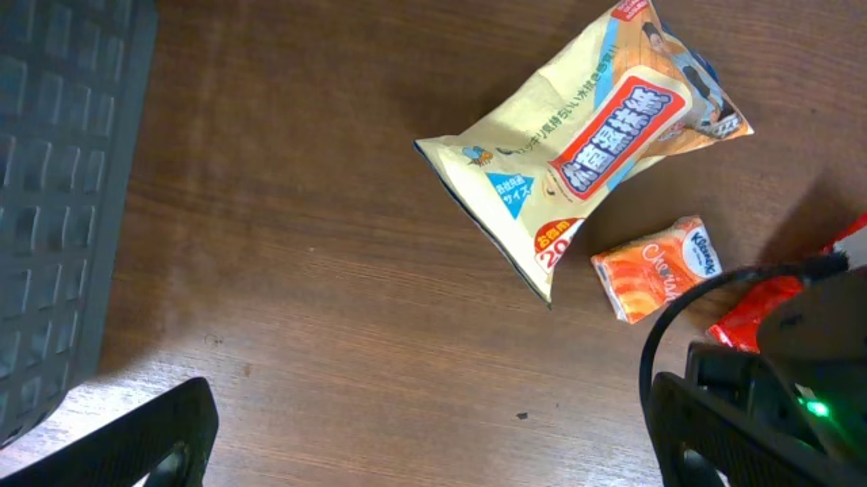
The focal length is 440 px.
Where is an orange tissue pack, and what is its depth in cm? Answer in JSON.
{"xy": [657, 272], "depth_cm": 29.8}
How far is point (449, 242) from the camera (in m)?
0.333
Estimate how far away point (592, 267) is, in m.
0.331
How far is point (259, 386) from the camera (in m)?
0.342
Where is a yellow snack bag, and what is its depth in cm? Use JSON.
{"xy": [583, 149], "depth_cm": 28.6}
